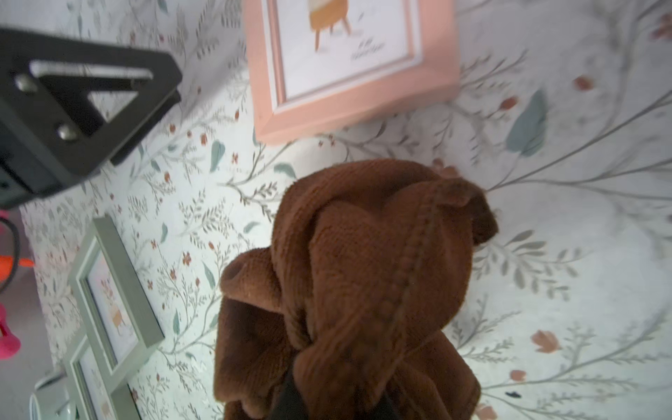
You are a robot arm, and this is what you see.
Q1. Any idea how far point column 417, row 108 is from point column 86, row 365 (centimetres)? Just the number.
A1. 62.9

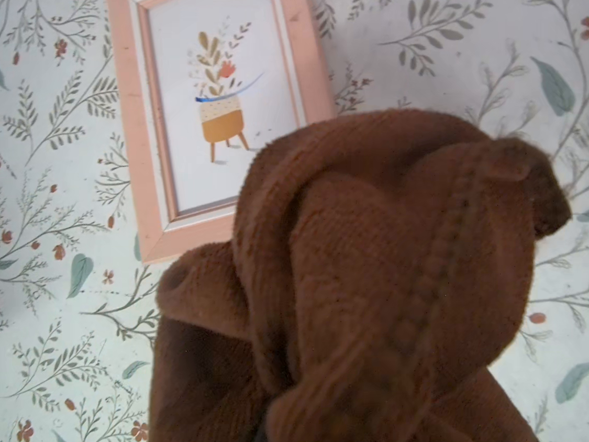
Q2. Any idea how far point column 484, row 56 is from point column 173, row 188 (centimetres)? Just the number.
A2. 21.4

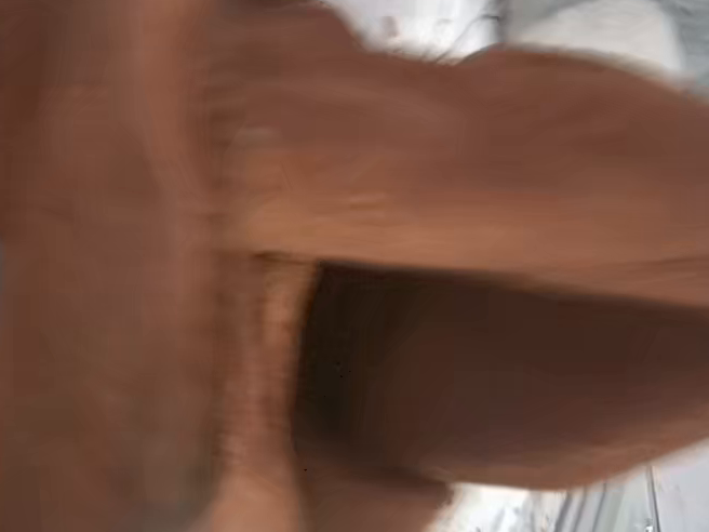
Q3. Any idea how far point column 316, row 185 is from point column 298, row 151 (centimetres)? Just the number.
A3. 0.5

